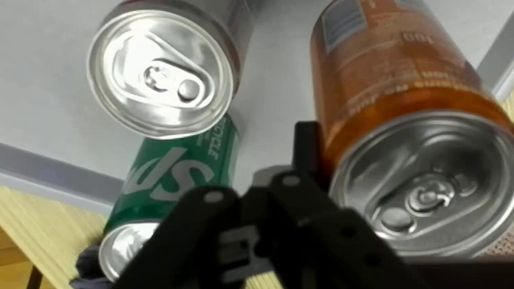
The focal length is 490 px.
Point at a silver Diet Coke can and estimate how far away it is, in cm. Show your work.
Pixel: (169, 47)
Edges: (114, 8), (241, 69)
Size in the image = √((241 − 114)² + (69 − 8)²) = 141 px
Real size ≈ 5.0 cm
Depth = focal length × real size ÷ size in the image = 490 × 5.0 ÷ 141 = 17.4 cm
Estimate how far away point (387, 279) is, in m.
0.079
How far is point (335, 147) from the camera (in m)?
0.135
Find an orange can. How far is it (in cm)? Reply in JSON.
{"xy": [425, 158], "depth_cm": 13.4}
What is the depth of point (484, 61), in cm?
29.8
